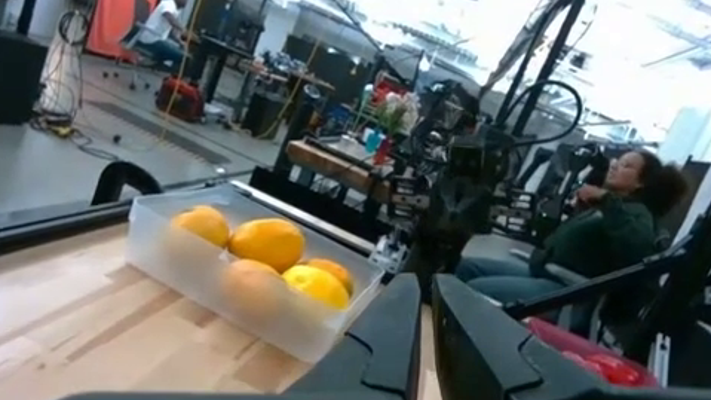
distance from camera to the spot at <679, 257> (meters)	0.7
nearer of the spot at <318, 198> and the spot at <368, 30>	spot at <318, 198>
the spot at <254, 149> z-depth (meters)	5.4
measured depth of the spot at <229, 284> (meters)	0.5
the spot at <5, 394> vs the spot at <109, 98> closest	spot at <5, 394>
